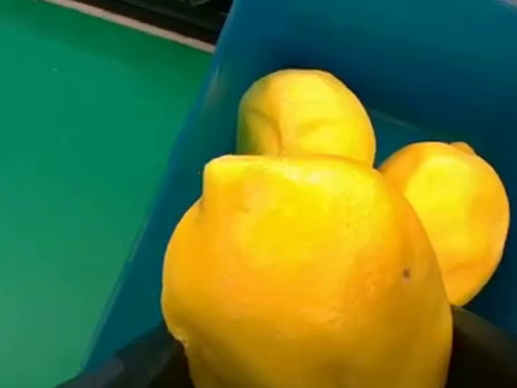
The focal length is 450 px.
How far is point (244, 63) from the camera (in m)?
0.157
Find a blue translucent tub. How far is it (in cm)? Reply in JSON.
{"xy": [464, 72], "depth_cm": 18.3}
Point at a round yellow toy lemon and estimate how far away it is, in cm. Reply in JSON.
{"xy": [305, 304], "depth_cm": 7.1}
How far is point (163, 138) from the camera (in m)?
0.192
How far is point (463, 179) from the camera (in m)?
0.149
